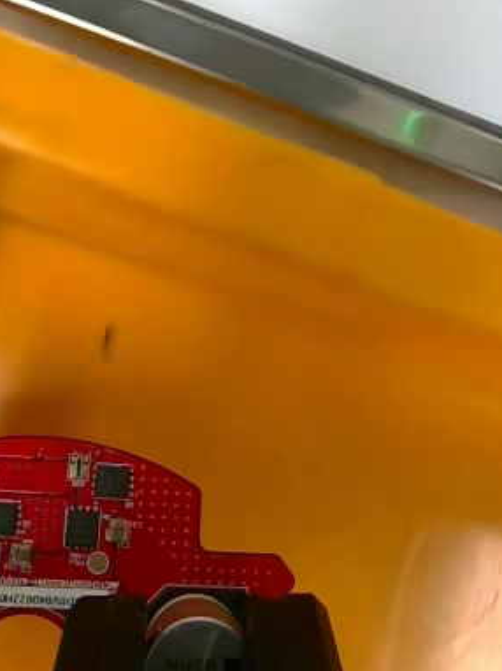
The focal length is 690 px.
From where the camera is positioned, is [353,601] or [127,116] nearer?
[127,116]

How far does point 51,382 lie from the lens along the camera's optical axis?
15.9 cm

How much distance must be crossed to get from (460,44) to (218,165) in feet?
0.36

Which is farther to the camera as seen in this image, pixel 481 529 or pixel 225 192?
pixel 481 529

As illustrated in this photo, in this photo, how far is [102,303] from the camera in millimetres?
162

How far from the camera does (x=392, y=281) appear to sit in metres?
0.11

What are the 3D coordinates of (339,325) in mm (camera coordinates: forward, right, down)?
(173, 22, -3)

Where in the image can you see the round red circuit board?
(23, 534)

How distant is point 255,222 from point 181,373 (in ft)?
0.23

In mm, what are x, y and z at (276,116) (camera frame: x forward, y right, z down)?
(165, 6, -53)

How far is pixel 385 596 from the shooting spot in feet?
0.58

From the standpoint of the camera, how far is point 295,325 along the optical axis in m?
0.17

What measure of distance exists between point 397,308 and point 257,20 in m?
0.09

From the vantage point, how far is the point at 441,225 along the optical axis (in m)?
0.11

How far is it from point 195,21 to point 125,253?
58 millimetres

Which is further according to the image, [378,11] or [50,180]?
[378,11]

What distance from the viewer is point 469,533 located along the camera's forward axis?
18.3 cm

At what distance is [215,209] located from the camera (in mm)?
100
